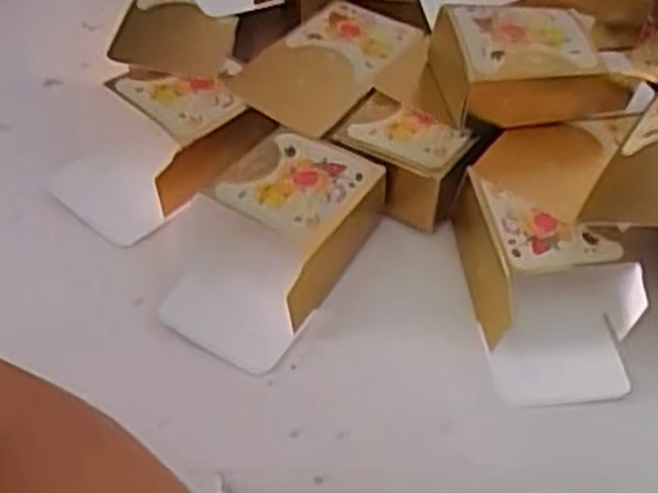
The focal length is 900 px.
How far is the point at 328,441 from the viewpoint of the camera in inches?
17.13

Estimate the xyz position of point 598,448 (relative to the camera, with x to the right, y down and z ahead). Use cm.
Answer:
(13.4, 10.1, 44.4)

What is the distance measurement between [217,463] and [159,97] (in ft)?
0.76

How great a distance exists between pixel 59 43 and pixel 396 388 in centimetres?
36.6

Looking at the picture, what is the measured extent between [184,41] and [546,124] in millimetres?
229

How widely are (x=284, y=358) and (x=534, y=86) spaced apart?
214 millimetres

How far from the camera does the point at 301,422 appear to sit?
1.444ft

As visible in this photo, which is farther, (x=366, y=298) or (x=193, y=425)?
(x=366, y=298)

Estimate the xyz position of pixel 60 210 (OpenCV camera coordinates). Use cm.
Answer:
(-15.7, -2.1, 52.3)

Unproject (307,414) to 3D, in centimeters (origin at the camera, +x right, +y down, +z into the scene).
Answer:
(-1.1, 8.4, 44.5)

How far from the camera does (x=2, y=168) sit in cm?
54.3

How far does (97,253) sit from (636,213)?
0.29 metres

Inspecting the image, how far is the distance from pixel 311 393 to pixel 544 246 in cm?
14.8

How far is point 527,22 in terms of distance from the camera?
553 mm

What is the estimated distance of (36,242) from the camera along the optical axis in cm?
51.6

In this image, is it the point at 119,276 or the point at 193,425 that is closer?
the point at 193,425

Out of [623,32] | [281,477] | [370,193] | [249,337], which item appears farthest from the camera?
[623,32]

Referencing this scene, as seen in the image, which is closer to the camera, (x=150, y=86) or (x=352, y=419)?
(x=352, y=419)

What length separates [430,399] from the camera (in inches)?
18.06

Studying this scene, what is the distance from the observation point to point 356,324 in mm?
493

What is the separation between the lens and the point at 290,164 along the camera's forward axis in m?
0.51

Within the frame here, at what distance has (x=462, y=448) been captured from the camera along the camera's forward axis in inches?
17.25

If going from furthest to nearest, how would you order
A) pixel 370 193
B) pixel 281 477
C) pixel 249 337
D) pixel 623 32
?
1. pixel 623 32
2. pixel 370 193
3. pixel 249 337
4. pixel 281 477
